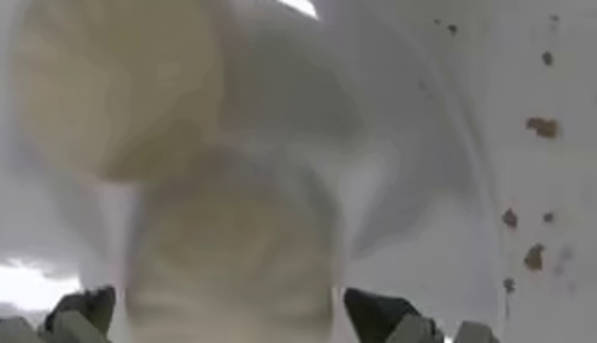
(1) Does pixel x=481, y=28 sit beyond the 500 mm mark from the camera? Answer yes or no.
Solution: no
(2) I want to know how far pixel x=321, y=214 is from pixel x=483, y=93.
Solution: 88 mm
(3) Judge whether pixel x=133, y=21 lies more than 100 mm away from the camera. Answer yes or no.
Solution: yes
(4) Could you figure out which of pixel x=118, y=104 and pixel x=483, y=93 is farther away?
Solution: pixel x=483, y=93
(5) distance camera pixel x=177, y=196
Solution: 240 mm
(6) Pixel x=321, y=214 — depth?
Solution: 253 mm
(7) Pixel x=365, y=255 and pixel x=118, y=104: distance?
Solution: 119 mm
(8) Find the distance between pixel x=365, y=255 and the camera.
Solution: 259 mm
